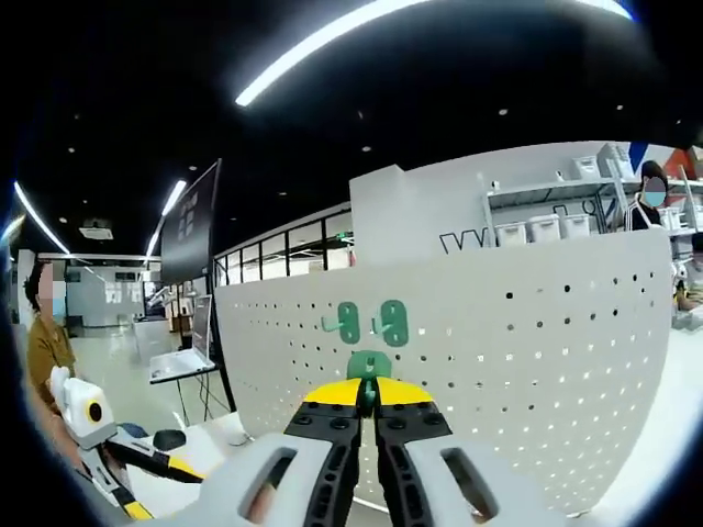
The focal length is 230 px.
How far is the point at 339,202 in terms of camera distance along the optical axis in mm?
3765

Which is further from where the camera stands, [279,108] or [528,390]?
[279,108]

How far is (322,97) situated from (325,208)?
7.618ft

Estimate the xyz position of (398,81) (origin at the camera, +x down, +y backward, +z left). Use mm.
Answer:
(-1704, -1577, -299)

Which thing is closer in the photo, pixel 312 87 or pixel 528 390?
pixel 528 390

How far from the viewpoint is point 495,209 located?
83.24 inches

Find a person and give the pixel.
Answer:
(46, 340)

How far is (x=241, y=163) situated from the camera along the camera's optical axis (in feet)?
8.221

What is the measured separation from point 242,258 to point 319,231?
98.91 inches

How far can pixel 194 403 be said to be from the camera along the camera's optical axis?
1624 millimetres

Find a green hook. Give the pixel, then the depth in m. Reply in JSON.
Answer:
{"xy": [369, 366], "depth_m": 0.121}

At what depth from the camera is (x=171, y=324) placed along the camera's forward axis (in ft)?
11.141

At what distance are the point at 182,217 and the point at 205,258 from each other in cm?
31.4

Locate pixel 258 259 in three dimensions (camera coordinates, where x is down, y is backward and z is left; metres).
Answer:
(-0.239, -4.986, 2.459)

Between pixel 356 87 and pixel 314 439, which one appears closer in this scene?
pixel 314 439

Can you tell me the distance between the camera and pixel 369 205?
2.903 m

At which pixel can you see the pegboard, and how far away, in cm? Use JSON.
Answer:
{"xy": [516, 362], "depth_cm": 15.1}

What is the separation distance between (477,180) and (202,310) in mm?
2777

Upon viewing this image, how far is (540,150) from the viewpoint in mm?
1856

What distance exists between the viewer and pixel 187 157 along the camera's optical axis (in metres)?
2.001
